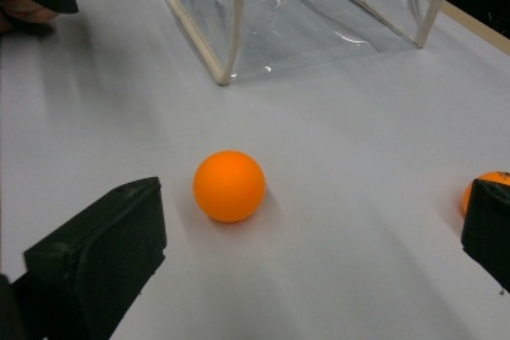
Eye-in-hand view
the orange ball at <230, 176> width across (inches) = 1.5
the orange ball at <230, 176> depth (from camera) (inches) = 6.2
